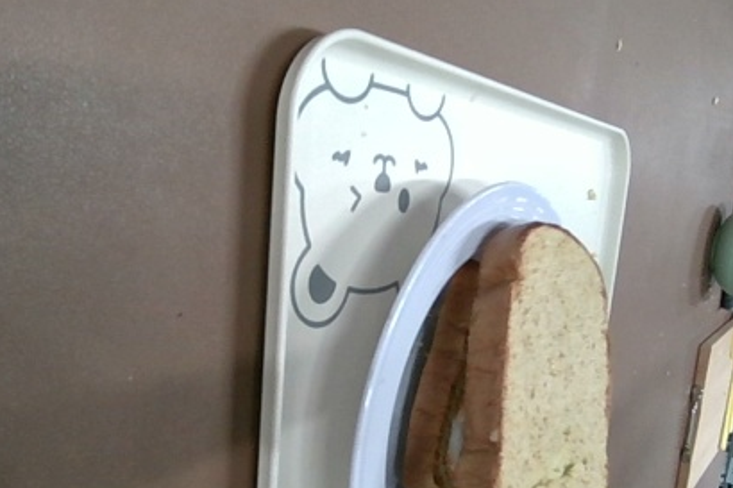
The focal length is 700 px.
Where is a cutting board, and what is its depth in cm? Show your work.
Pixel: (717, 374)
Endpoints: (700, 478), (727, 324)
Size in pixels = sqrt((727 - 700)^2 + (478 - 324)^2) = 156 px
Real size: about 25.3 cm
Depth = focal length * real size / size in pixels = 700 * 25.3 / 156 = 113.5 cm
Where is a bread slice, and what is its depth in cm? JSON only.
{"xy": [531, 472], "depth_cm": 29.5}
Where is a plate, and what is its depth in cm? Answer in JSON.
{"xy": [503, 204], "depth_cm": 31.3}
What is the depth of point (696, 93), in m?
0.71
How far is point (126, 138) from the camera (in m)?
0.20
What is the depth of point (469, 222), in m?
0.29
